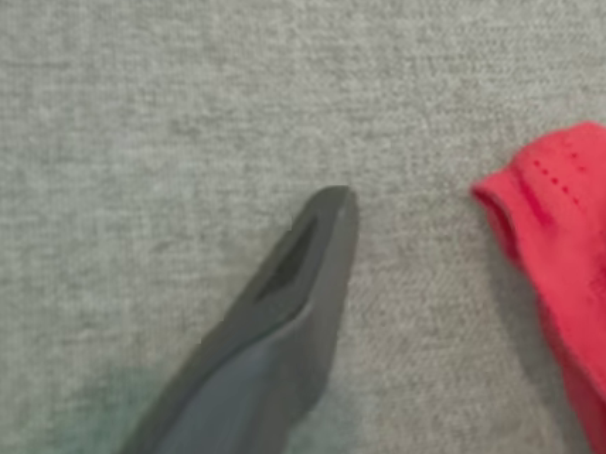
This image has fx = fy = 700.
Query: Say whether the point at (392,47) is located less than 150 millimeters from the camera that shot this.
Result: yes
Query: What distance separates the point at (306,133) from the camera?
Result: 101 millimeters
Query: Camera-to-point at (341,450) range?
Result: 91 millimeters
